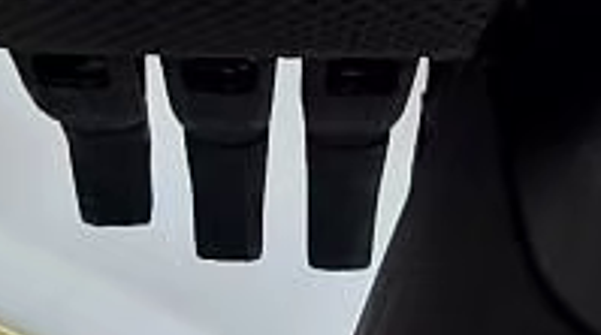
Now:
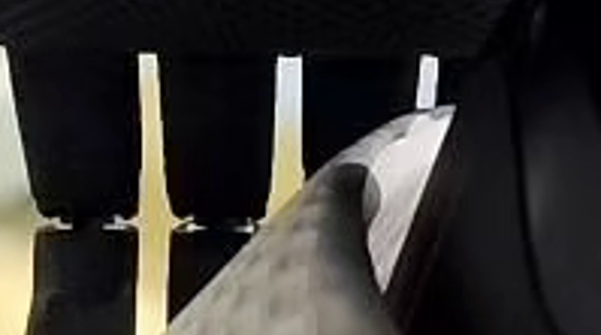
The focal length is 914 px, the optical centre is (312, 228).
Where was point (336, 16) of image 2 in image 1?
on the gripper
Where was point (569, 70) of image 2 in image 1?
on the gripper
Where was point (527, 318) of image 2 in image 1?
on the gripper
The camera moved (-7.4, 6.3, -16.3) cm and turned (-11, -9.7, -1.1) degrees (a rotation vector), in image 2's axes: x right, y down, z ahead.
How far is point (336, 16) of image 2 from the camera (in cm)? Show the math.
Same point in image 1: it moves with the camera, so can't triangulate
Depth by eye ≈ 8.0 cm
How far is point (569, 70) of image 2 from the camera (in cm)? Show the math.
Same point in image 1: it moves with the camera, so can't triangulate
Depth by eye ≈ 5.7 cm
